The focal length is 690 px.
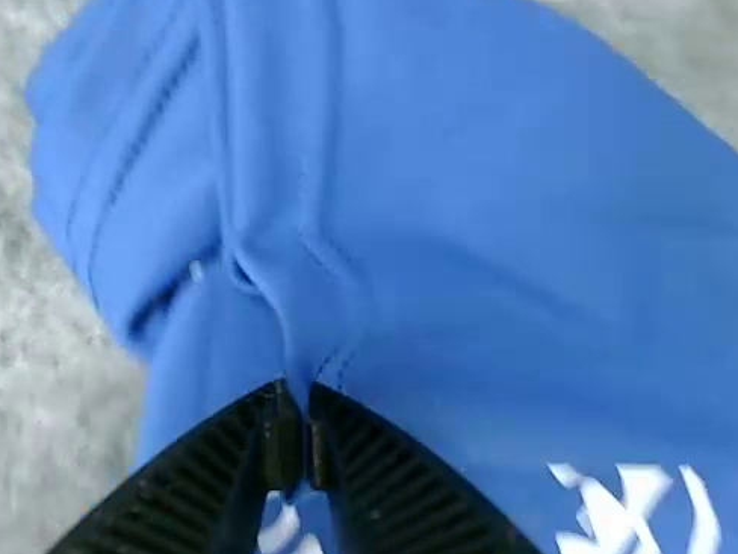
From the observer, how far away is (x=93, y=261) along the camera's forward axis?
14.3 centimetres

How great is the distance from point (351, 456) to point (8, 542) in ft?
0.427

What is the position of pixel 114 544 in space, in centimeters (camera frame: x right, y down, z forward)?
(-3.2, 3.4, 8.5)

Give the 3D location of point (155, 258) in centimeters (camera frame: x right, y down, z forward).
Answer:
(-4.5, -0.4, 14.1)

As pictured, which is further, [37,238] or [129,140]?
[37,238]

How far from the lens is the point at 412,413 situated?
0.520 ft

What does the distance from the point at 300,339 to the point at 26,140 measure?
0.080 m

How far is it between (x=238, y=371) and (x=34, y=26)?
89 mm

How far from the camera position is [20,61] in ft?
0.495

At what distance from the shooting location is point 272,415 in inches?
4.73

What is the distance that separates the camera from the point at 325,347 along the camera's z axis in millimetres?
147

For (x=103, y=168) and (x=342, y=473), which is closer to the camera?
(x=342, y=473)

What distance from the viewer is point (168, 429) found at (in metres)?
0.146

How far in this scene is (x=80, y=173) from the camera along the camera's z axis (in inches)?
5.45

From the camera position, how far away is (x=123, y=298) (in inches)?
5.68

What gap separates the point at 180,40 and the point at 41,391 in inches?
3.83

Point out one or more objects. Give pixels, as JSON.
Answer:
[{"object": "blue shirt", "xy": [498, 223]}]

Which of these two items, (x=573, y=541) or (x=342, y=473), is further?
(x=573, y=541)
